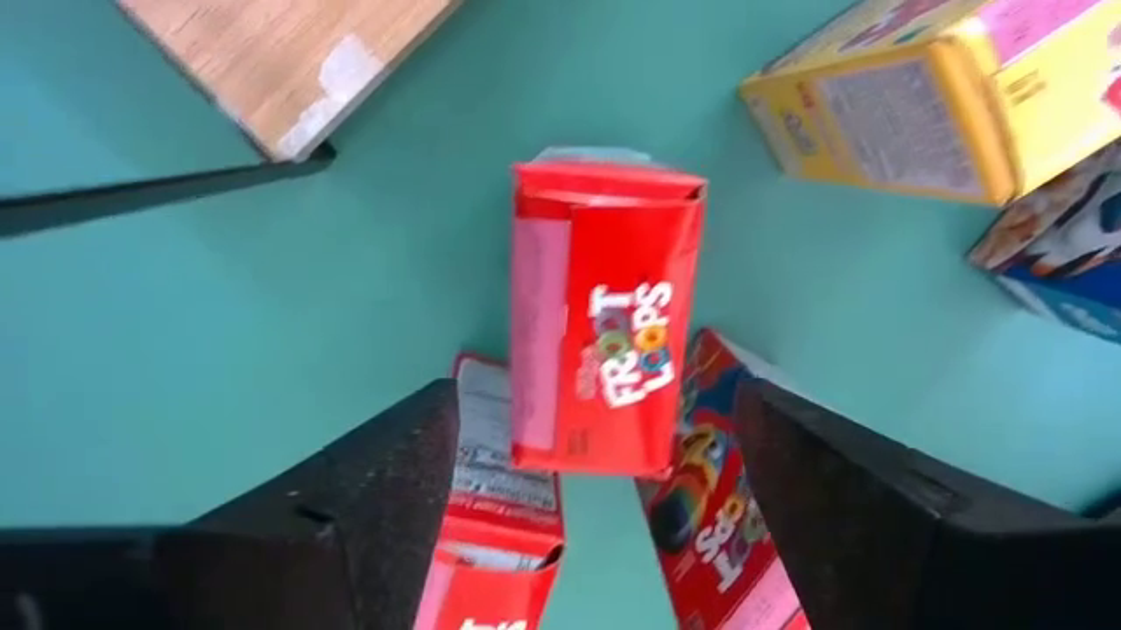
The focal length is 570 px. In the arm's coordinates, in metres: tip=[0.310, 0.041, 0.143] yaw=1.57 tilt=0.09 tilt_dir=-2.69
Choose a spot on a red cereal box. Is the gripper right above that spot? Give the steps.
Red cereal box: at (605, 312)
Where the gripper would land: (607, 358)
Error right in the image ≈ 0.000 m
Error up in the image ≈ 0.012 m
Image right, in the arm's axes = (cos(yaw), sin(yaw)) = (cos(1.57), sin(1.57)) = (0.001, 1.000)
Image up, in the arm's axes = (-sin(yaw), cos(yaw)) = (-1.000, 0.001)
Move = error right * image right + error up * image up = 0.000 * (0.001, 1.000) + 0.012 * (-1.000, 0.001) = (-0.012, 0.000) m
Goal = tip + move = (0.310, 0.041) + (-0.012, 0.000) = (0.298, 0.041) m
Distance to move = sqrt((-0.012)^2 + 0.000^2) = 0.012 m
Lined up (within 0.02 m)? 0.012 < 0.02, so yes
